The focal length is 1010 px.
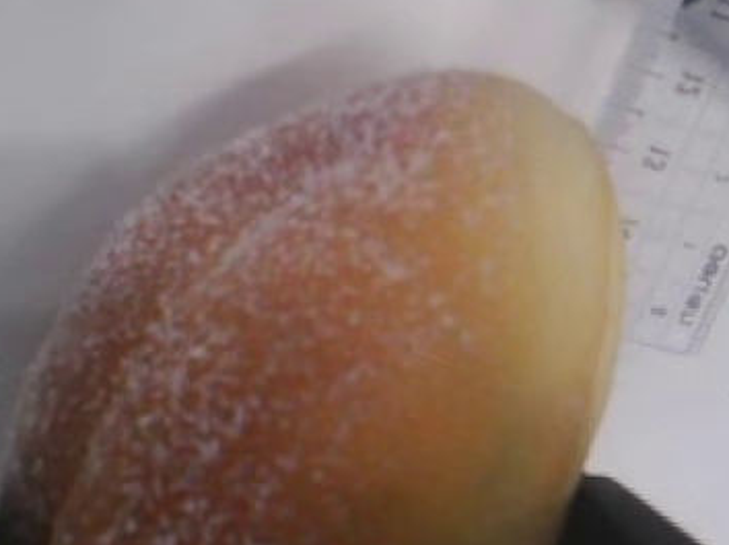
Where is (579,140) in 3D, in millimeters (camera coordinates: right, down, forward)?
(23, -14, 112)

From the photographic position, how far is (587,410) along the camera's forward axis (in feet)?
0.344

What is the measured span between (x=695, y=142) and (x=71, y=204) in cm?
8.3

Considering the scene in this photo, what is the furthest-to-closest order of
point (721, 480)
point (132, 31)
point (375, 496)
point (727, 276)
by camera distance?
point (721, 480) → point (727, 276) → point (132, 31) → point (375, 496)

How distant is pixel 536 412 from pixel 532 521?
0.037ft

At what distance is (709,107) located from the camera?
13.9 centimetres

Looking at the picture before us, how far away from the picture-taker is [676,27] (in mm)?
133

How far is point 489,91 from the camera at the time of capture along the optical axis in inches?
4.30

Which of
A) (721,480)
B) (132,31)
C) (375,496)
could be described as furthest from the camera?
(721,480)

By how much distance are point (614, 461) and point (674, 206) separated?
0.045 metres

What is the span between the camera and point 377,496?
92mm

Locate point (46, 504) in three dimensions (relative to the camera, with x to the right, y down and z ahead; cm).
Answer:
(-3.1, 2.3, 9.7)

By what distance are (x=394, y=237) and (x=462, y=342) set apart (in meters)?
0.012

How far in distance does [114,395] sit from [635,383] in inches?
3.66

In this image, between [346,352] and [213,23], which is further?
[213,23]

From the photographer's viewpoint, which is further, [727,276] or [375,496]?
[727,276]

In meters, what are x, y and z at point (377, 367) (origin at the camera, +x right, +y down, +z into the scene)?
(0.001, 0.009, 0.092)

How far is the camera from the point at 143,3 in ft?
0.402

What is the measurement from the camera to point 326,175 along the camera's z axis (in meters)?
0.102

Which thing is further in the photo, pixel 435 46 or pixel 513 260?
pixel 435 46

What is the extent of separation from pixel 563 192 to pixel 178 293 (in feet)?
0.130

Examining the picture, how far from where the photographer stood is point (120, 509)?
0.091m

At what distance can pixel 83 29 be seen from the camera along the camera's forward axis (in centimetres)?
12.2
